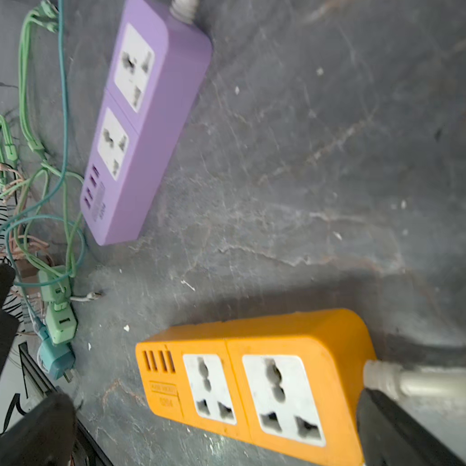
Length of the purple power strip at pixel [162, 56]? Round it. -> 15 cm.
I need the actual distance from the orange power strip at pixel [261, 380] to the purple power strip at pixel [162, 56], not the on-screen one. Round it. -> 16 cm.
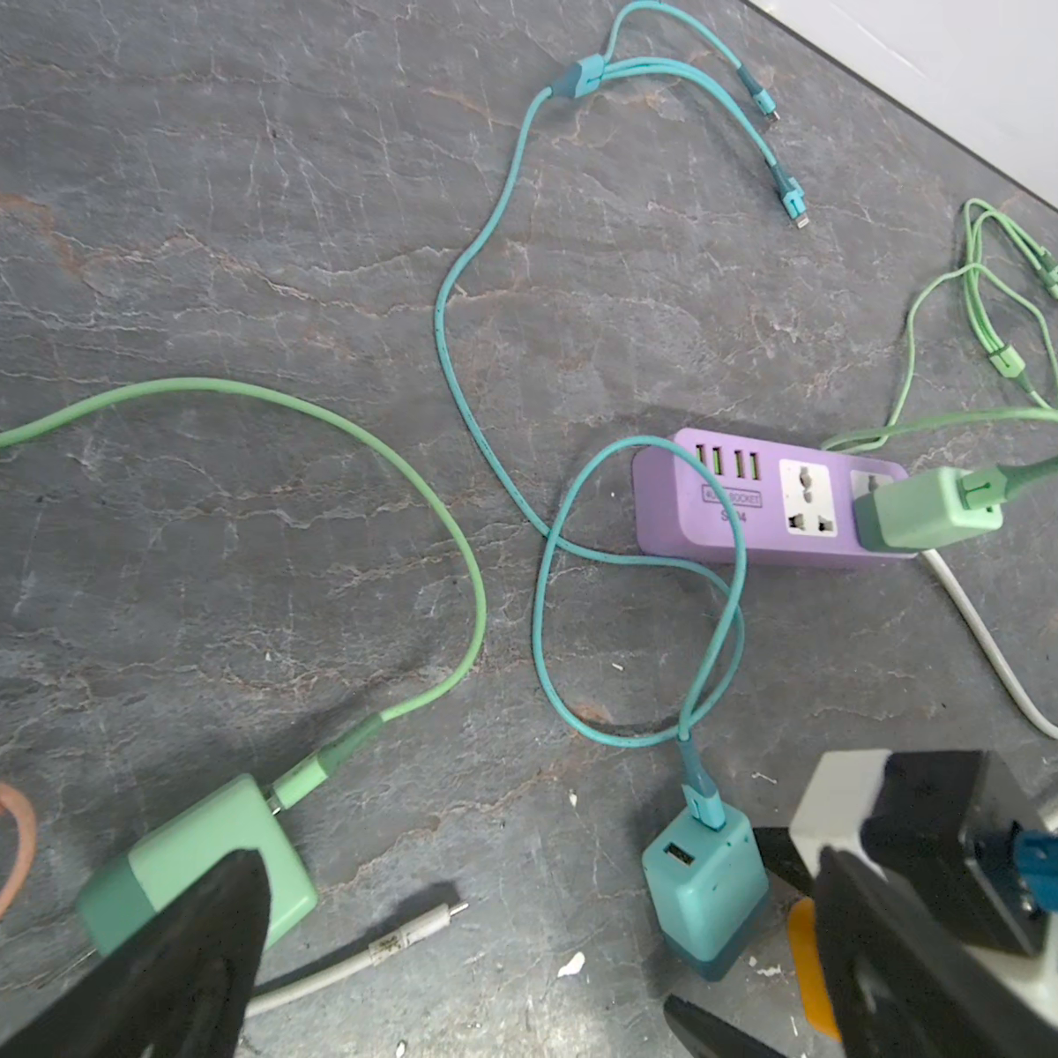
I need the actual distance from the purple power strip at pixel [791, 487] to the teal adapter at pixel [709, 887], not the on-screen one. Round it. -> 16 cm.
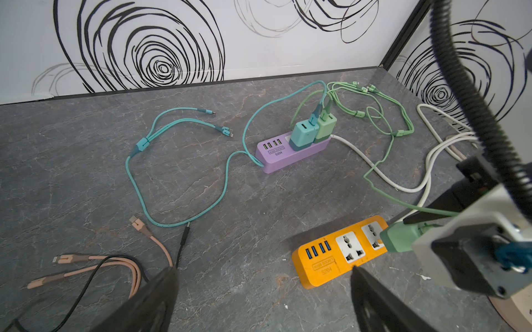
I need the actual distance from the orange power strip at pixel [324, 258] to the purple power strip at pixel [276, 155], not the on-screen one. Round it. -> 17 cm.
